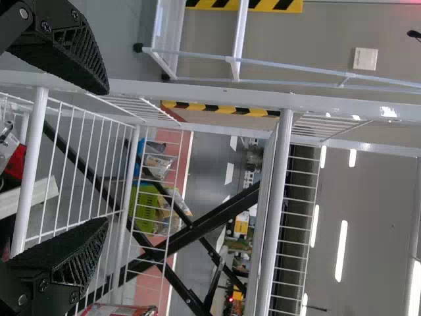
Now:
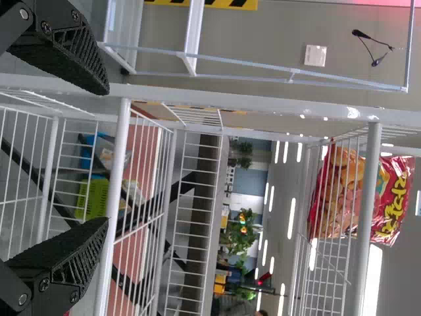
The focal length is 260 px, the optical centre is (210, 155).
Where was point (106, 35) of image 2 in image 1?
[154, 41]
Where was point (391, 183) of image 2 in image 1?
out of view
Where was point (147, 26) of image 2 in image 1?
[190, 32]
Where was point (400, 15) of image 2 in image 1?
out of view
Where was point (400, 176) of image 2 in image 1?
out of view
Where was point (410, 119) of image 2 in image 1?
out of view
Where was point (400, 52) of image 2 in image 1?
out of view
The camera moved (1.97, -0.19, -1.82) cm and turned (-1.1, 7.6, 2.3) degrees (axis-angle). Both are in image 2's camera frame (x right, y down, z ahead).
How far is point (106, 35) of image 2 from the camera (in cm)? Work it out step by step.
Match in image 1: (154, 41)
Lens distortion: small
With the camera's turn undone = (154, 41) rotated by (1.1, -7.6, -2.3) degrees = (111, 33)
Shift in x = 111 - 106 = 5 px, too small to triangulate
Estimated depth ~ 135.9 cm
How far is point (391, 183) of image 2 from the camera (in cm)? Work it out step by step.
Match in image 1: out of view, so can't triangulate
Estimated depth ~ 47.6 cm
